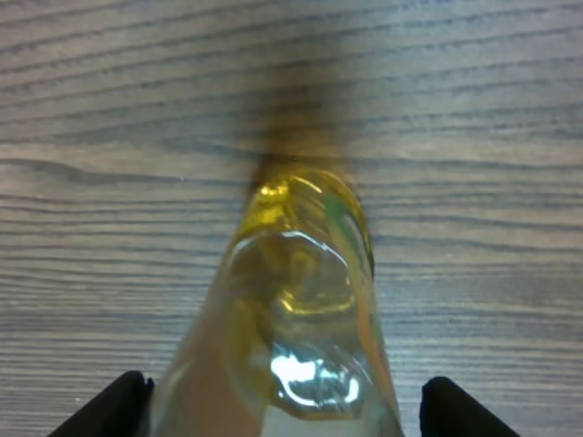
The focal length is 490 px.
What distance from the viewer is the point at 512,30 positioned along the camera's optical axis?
0.535 ft

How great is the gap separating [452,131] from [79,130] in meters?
0.138

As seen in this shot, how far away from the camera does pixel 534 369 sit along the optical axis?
8.02 inches

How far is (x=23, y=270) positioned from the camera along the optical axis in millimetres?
205

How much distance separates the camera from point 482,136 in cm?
17.5

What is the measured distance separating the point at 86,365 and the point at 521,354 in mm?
189

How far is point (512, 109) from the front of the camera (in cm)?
17.1

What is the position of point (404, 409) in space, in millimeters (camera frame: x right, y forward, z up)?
(50, 215, -85)

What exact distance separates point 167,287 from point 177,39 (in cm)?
9.7

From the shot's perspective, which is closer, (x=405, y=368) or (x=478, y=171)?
(x=478, y=171)

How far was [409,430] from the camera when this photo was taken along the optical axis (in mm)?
218

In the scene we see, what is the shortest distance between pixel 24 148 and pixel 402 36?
146 mm

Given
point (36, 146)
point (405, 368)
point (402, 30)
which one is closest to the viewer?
point (402, 30)

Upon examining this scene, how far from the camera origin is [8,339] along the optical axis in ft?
0.712

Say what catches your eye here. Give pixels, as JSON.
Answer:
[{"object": "bottle", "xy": [297, 327]}]

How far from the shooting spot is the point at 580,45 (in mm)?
163

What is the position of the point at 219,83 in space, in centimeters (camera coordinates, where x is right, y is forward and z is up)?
(-2.6, 17.5, 4.8)
